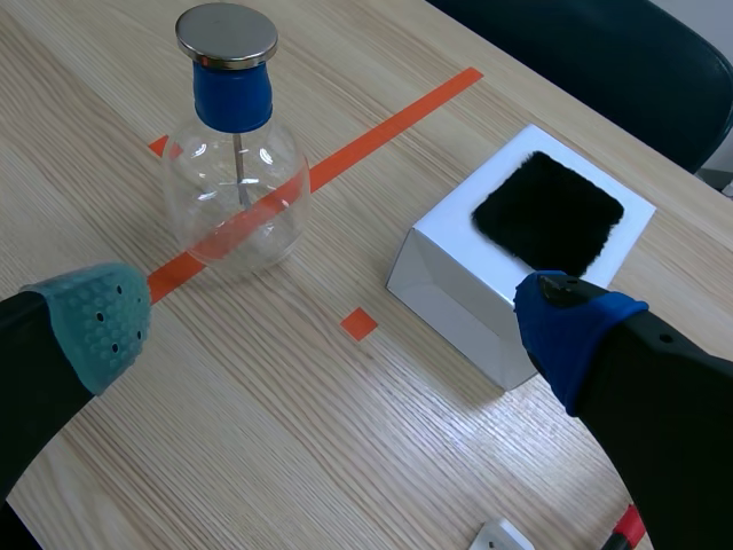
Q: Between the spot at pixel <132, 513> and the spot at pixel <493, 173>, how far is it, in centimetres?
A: Approximately 29.6 centimetres.
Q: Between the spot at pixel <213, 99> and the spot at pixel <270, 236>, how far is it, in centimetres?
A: Approximately 9.5 centimetres.
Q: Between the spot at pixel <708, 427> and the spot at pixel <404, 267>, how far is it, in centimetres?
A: Approximately 24.4 centimetres.
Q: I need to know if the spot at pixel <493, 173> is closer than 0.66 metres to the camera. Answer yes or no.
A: yes
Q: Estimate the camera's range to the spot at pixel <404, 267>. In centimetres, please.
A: Approximately 30.2 centimetres.
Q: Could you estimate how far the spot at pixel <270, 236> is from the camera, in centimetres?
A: Somewhere near 29.1 centimetres.
